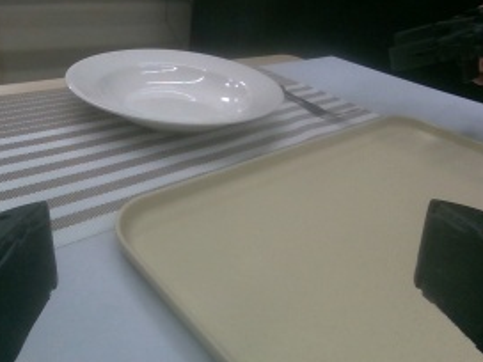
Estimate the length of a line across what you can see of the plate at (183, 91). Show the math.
True span ≈ 20.2 cm
Edge pixels: (71, 90), (279, 90)
Apparent span = 279 - 71 = 208 px
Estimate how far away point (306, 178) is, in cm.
30.9
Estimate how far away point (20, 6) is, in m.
1.332
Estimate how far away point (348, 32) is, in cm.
101.7
